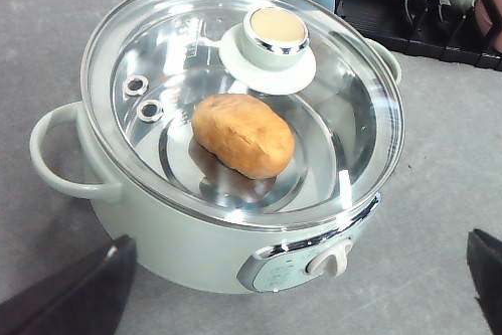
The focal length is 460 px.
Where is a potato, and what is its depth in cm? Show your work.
Position in the image: (236, 127)
Opposite edges: (204, 100), (284, 167)
Size in the image = √((284 - 204)² + (167 - 100)²) = 104 px
Actual size ≈ 8.9 cm
Depth = focal length × actual size / size in the image = 460 × 8.9 / 104 = 39.4 cm
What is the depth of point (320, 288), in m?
0.41
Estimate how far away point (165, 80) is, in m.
0.40
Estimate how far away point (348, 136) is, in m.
0.44
